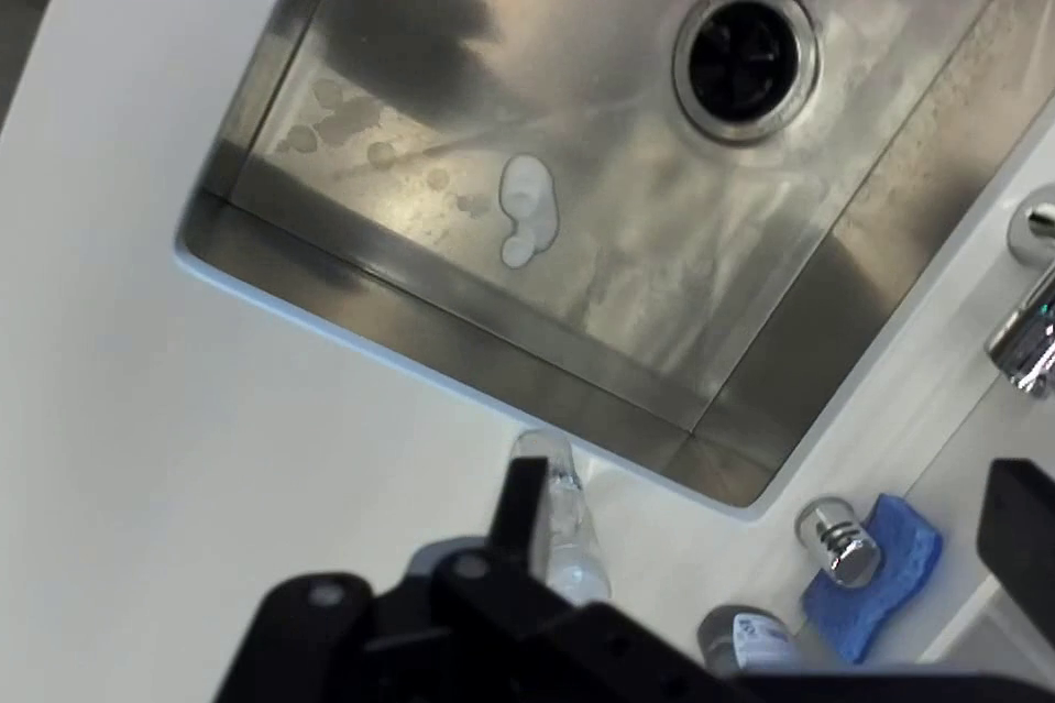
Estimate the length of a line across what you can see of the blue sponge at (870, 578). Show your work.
Physical size ≈ 11.1 cm
Edges: (823, 638), (921, 516)
Size in pixels = sqrt((921 - 823)^2 + (638 - 516)^2) = 156 px
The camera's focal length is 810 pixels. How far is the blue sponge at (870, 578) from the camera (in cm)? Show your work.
Depth = focal length * physical size / size in pixels = 810 * 11.1 / 156 = 57.6 cm
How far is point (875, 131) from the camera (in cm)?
65.4
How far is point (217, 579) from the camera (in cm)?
51.6
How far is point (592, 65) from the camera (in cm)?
59.4
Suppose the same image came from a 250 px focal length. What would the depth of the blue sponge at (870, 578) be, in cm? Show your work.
Depth = focal length * physical size / size in pixels = 250 * 11.1 / 156 = 17.8 cm
